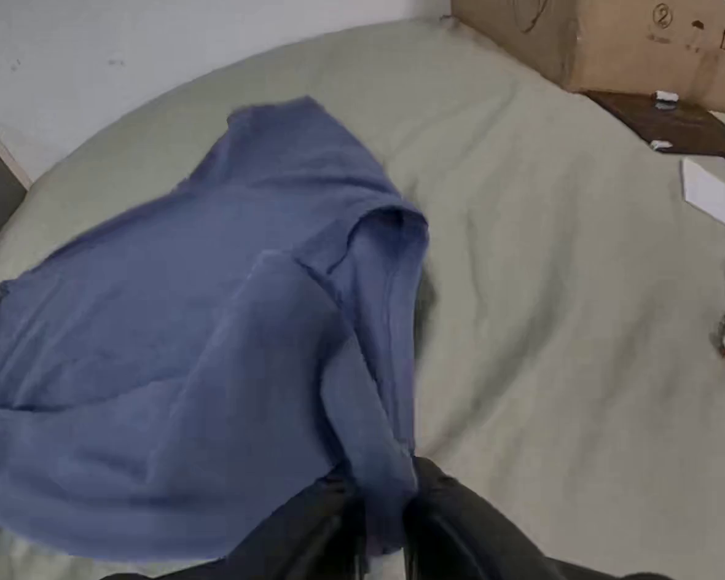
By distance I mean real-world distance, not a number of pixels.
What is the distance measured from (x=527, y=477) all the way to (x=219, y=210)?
0.31m

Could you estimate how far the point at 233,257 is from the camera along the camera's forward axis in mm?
259

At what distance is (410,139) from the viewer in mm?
338

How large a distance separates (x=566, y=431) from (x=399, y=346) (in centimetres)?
10.4

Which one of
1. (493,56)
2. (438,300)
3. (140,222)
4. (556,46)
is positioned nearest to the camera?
(438,300)

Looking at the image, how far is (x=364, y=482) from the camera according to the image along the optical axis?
0.09m

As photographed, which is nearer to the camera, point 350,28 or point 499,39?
point 499,39

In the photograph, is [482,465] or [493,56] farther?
[493,56]

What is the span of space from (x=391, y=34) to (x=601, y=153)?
1.953 feet

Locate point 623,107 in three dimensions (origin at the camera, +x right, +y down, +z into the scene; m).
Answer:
(0.342, -0.255, 0.339)

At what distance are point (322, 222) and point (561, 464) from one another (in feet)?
0.74

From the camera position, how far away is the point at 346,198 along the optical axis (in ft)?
0.89

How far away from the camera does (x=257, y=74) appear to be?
2.071ft

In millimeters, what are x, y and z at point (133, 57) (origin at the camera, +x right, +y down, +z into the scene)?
(-652, -669, 711)

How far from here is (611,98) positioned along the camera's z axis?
35.6 centimetres

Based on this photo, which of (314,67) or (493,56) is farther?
(314,67)

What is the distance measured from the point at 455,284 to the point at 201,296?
0.18 m

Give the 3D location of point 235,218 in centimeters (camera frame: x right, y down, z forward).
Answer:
(-10.9, -6.2, 28.4)

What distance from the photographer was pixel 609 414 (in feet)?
0.50

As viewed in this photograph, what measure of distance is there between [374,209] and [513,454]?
0.18 metres

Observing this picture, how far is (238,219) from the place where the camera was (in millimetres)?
283

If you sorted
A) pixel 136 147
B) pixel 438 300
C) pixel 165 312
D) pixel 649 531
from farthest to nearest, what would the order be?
pixel 136 147, pixel 165 312, pixel 438 300, pixel 649 531

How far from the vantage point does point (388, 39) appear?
621 millimetres
